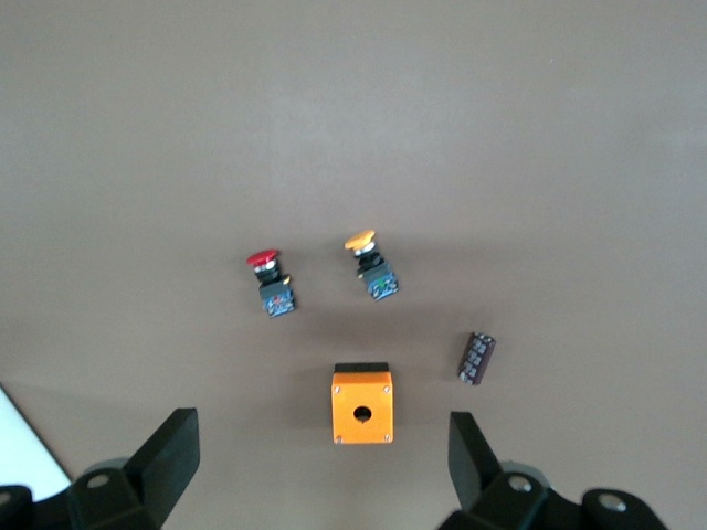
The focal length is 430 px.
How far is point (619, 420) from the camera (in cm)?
58.0
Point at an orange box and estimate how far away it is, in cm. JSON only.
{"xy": [361, 385], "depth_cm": 50.4}
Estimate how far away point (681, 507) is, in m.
0.607
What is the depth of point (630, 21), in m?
0.482
